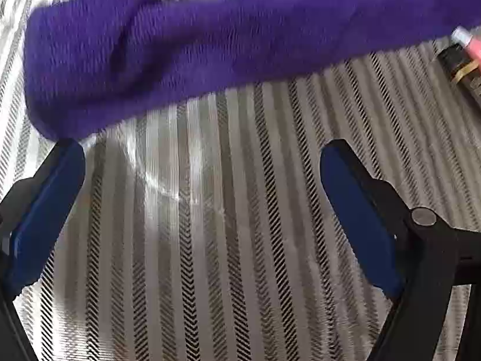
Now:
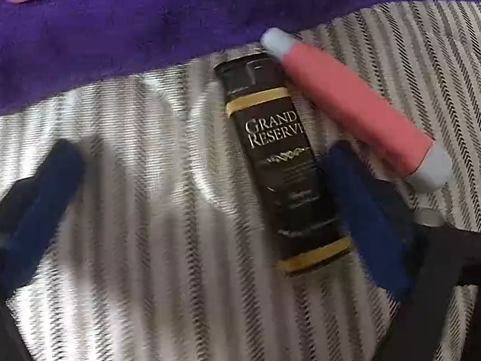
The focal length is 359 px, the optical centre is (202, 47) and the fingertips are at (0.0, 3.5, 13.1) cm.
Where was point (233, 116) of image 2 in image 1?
[461, 81]
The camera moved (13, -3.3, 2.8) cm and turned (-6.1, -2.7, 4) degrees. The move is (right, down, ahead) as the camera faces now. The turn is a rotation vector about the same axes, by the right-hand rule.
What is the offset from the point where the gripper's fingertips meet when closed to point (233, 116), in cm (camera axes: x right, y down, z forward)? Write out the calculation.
Match in image 1: (461, 81)
Lens distortion: too large to triangulate
Estimated depth ≈ 11.9 cm
Right of the camera = (x − centre x) × depth ÷ focal length = (233 − 202) × 11.9 ÷ 359 = 1.0 cm
Down from the camera = (y − centre y) × depth ÷ focal length = (116 − 47) × 11.9 ÷ 359 = 2.3 cm
From the fingertips = (right, down, depth) − fingertips = (1.0, 2.3, 11.9) − (0.0, 3.5, 13.1) = (1.0, -1.2, -1.2) cm
Between the fingers? maybe
